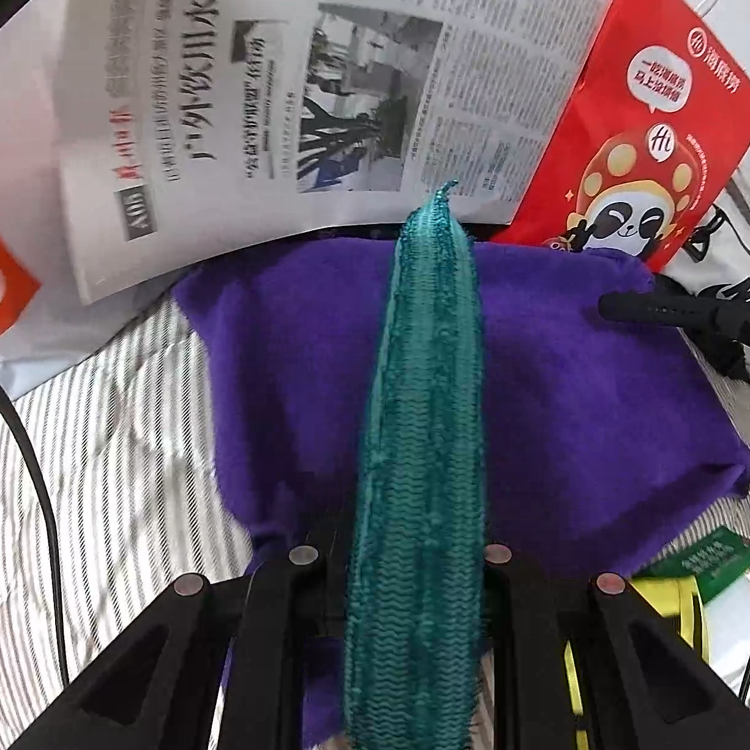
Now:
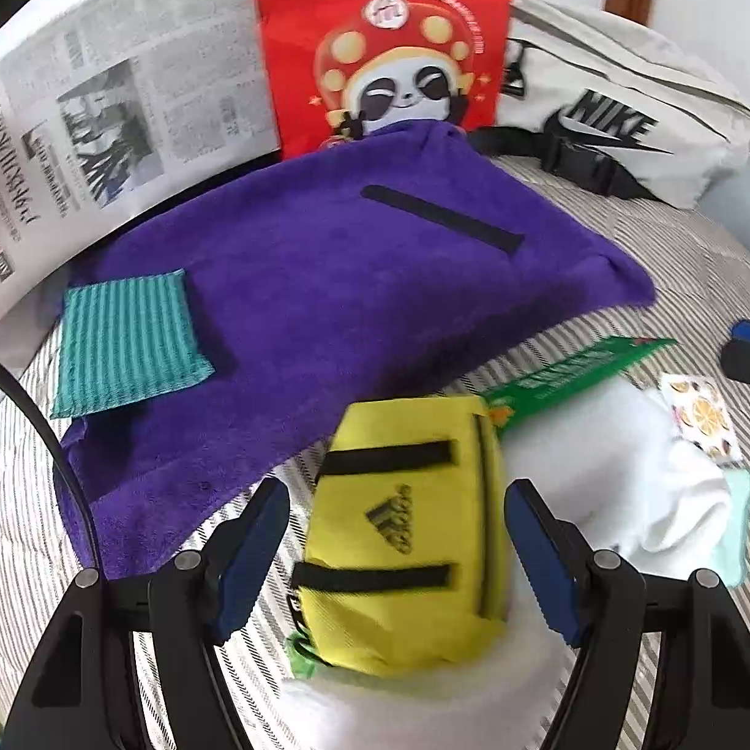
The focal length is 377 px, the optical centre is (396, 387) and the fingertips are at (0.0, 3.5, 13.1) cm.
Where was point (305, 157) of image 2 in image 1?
[534, 250]
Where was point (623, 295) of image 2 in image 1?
[735, 489]
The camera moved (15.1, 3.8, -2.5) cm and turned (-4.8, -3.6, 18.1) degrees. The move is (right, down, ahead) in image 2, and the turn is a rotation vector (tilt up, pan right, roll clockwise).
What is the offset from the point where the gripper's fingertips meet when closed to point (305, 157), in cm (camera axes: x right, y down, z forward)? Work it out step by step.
In image 1: (534, 250)
Lens distortion: too large to triangulate
Depth by eye ≈ 25.5 cm
Right of the camera ≈ -7.3 cm
Down from the camera ≈ -18.5 cm
From the fingertips = (right, down, depth) − fingertips = (-7.3, -18.5, 25.5) − (0.0, 3.5, 13.1) = (-7.3, -22.0, 12.4) cm
Between the fingers? no
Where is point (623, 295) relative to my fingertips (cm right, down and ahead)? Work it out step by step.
In image 1: (735, 489)
Lens distortion: too large to triangulate
Depth by eye ≈ 22.0 cm
Right of the camera ≈ 15.6 cm
Down from the camera ≈ -6.4 cm
From the fingertips = (right, down, depth) − fingertips = (15.6, -6.4, 22.0) − (0.0, 3.5, 13.1) = (15.6, -9.9, 8.9) cm
Between the fingers? no
